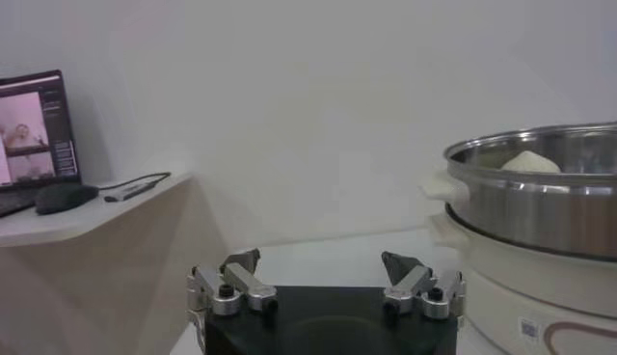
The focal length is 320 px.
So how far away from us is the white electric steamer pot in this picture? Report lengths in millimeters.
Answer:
285 mm.
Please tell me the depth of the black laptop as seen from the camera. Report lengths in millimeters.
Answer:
699 mm.
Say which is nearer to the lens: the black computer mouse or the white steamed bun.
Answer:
The white steamed bun.
